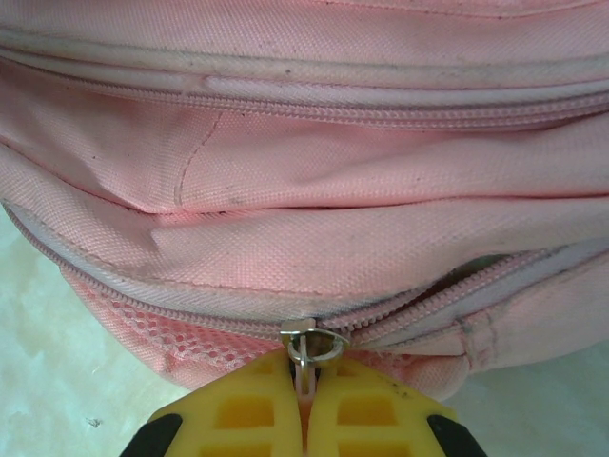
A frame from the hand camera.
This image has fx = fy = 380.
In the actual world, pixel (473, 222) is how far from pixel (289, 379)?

Somewhere around 1.9 in.

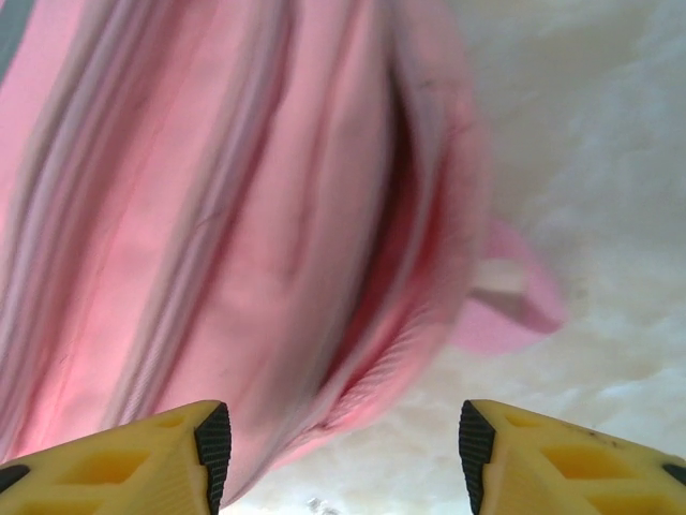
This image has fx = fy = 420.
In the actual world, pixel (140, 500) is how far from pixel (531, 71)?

Somewhere around 9.1 in.

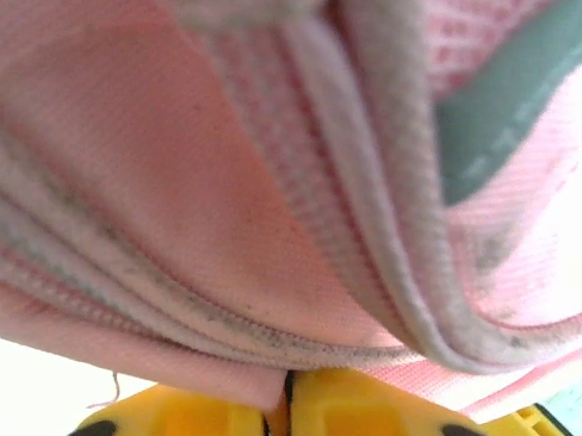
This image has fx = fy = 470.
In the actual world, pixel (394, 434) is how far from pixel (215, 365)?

Somewhere around 1.1 in.

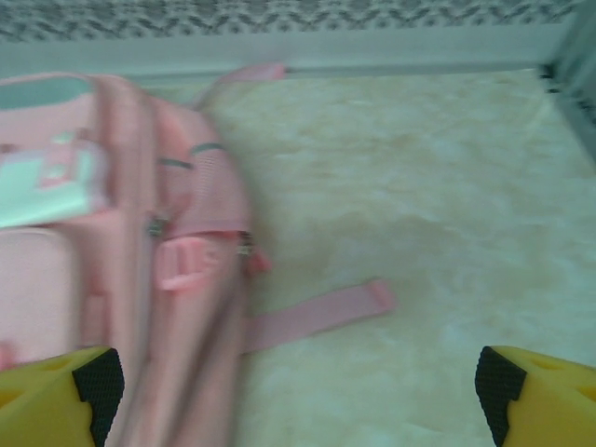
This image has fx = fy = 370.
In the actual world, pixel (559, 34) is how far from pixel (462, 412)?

Somewhere around 18.9 in.

